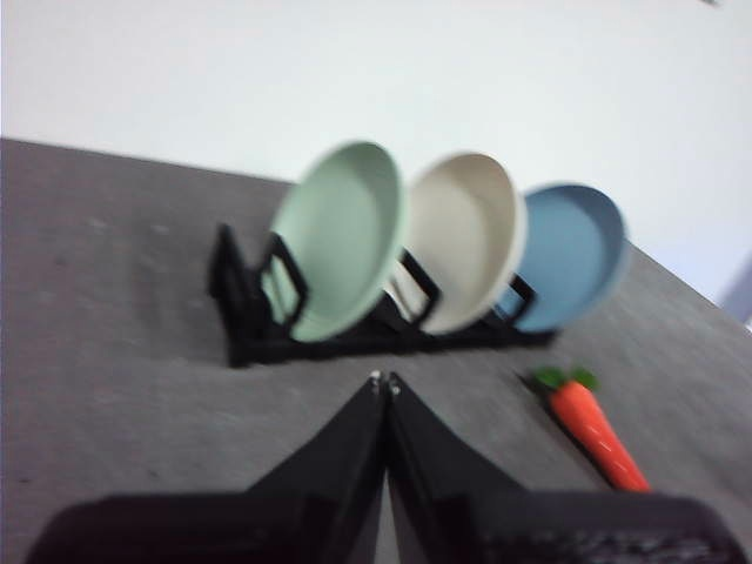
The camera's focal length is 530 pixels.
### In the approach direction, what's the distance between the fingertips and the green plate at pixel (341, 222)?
Around 40.4 centimetres

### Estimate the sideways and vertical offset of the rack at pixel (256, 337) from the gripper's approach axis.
11.4 centimetres left and 14.0 centimetres down

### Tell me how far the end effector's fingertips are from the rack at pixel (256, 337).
Around 36.0 centimetres

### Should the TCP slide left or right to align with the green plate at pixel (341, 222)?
Left

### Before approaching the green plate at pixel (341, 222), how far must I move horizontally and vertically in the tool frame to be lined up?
4.3 centimetres left and 5.8 centimetres down

